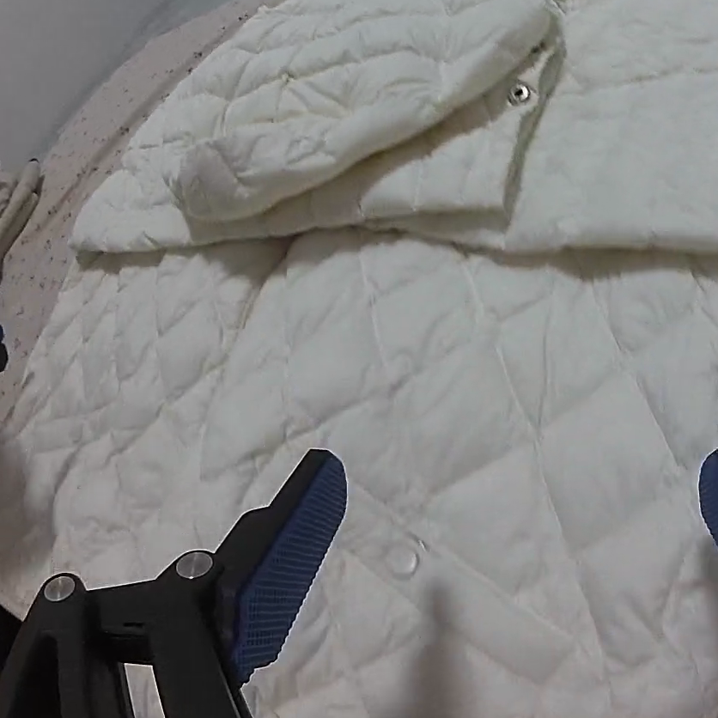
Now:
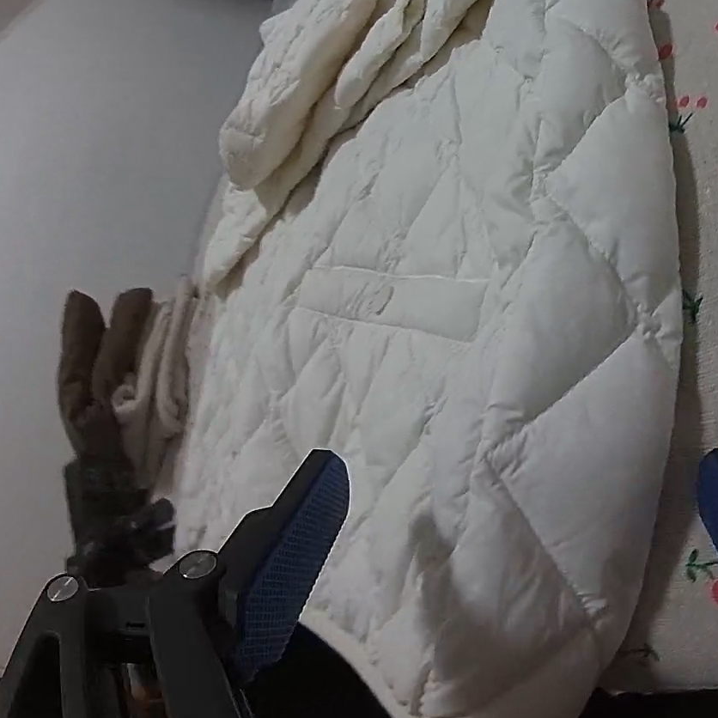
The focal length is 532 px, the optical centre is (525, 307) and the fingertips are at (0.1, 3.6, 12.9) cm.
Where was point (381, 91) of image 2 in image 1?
[422, 229]
